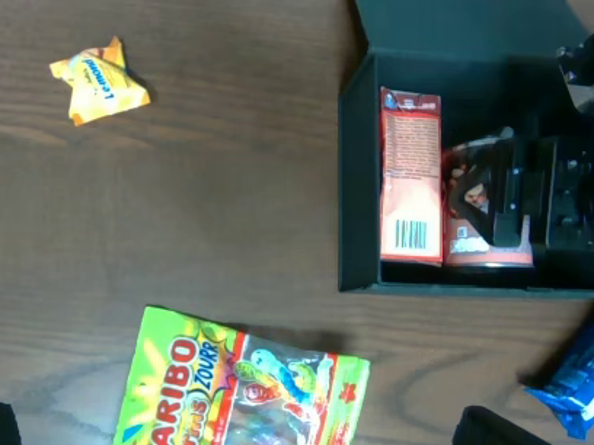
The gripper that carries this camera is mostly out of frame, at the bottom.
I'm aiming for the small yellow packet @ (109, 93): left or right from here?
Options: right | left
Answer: left
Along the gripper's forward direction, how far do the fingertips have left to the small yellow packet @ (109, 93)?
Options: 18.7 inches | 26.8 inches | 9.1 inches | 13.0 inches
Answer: 13.0 inches
